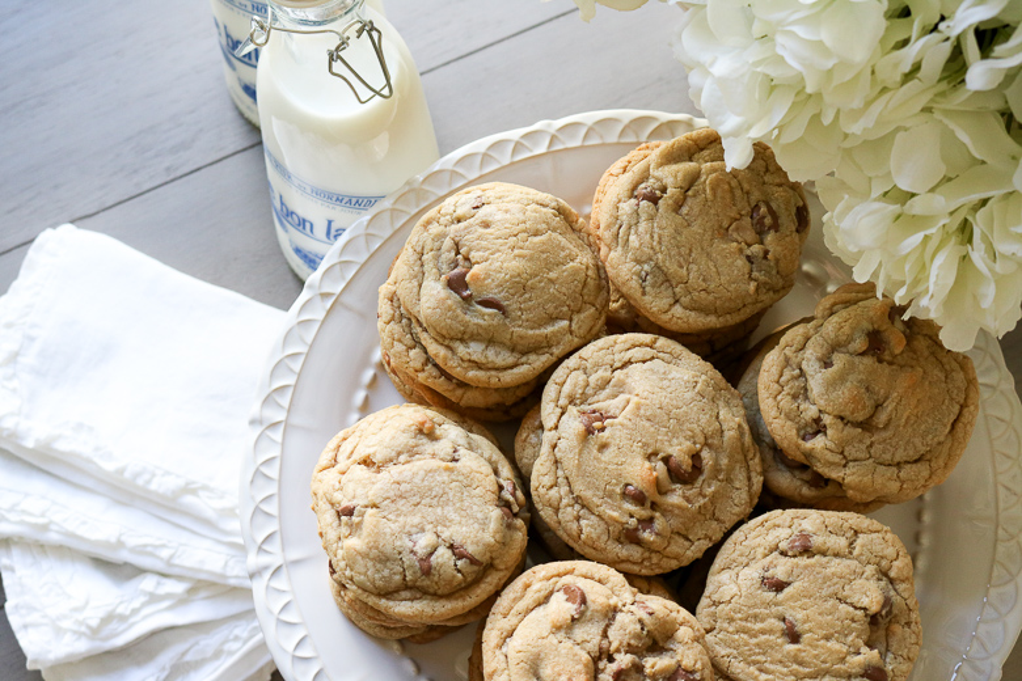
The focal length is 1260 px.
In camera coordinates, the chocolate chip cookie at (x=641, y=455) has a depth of 43 centimeters.
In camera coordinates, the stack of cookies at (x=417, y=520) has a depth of 43 centimeters.
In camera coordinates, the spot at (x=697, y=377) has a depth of 45 centimeters.
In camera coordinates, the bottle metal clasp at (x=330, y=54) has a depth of 46 centimeters.
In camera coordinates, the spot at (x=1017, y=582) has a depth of 45 centimeters.
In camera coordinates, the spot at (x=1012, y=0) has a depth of 34 centimeters.
